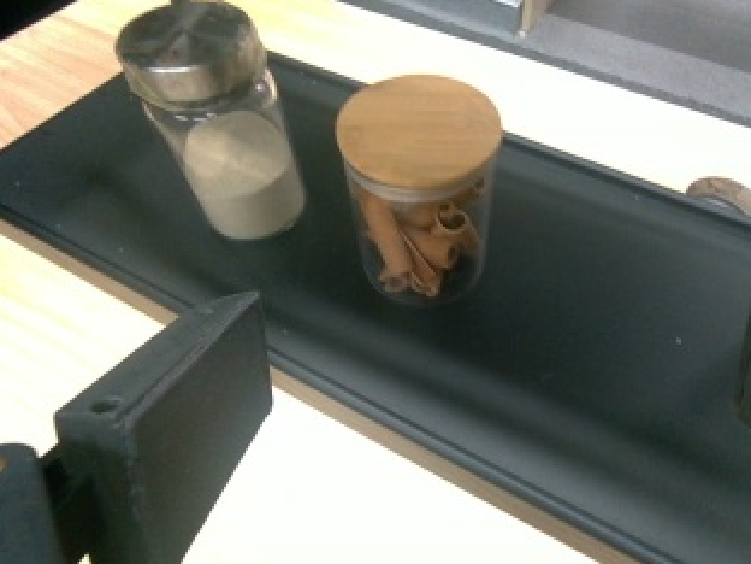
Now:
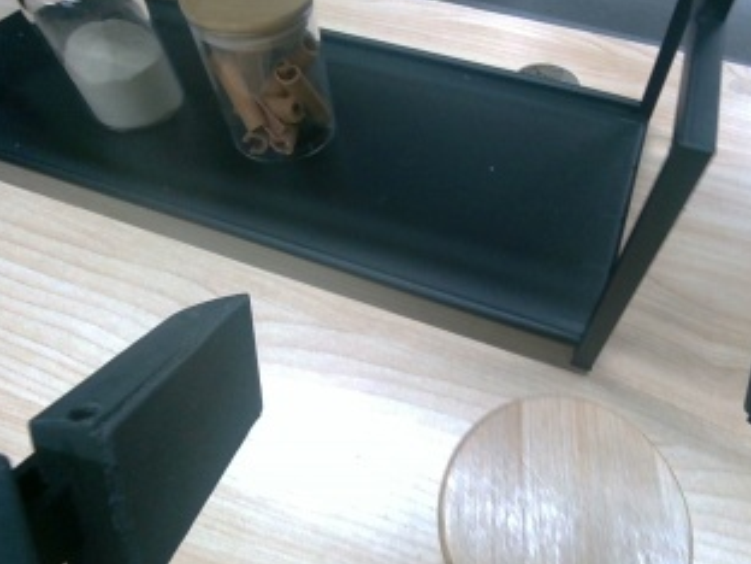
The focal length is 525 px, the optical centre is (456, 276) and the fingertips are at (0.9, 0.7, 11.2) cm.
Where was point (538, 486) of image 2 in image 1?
out of view
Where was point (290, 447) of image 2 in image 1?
out of view
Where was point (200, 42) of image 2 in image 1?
[355, 183]
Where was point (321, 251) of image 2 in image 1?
[473, 452]
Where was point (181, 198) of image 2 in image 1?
[301, 348]
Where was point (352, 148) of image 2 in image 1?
[504, 288]
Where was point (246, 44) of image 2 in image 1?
[414, 198]
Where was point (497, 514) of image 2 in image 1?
out of view
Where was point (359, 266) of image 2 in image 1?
[514, 480]
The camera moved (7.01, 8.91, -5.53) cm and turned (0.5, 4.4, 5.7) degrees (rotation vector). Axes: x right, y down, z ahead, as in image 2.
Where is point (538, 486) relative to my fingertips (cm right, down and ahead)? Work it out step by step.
Same point in image 1: out of view, so can't triangulate
Depth by eye ≈ 14.3 cm
Right of the camera = (x - centre x) * depth / focal length = (538 - 456) * 14.3 / 525 = 2.2 cm
Down from the camera = (y - centre y) * depth / focal length = (486 - 276) * 14.3 / 525 = 5.7 cm
From the fingertips = (right, down, depth) - fingertips = (2.2, 5.7, 14.3) - (0.9, 0.7, 11.2) = (1.3, 5.0, 3.1) cm
Between the fingers? no
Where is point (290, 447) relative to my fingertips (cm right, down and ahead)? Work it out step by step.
Same point in image 1: out of view, so can't triangulate
Depth by eye ≈ 23.2 cm
Right of the camera = (x - centre x) * depth / focal length = (290 - 456) * 23.2 / 525 = -7.3 cm
Down from the camera = (y - centre y) * depth / focal length = (447 - 276) * 23.2 / 525 = 7.6 cm
From the fingertips = (right, down, depth) - fingertips = (-7.3, 7.6, 23.2) - (0.9, 0.7, 11.2) = (-8.2, 6.9, 12.0) cm
Between the fingers? no
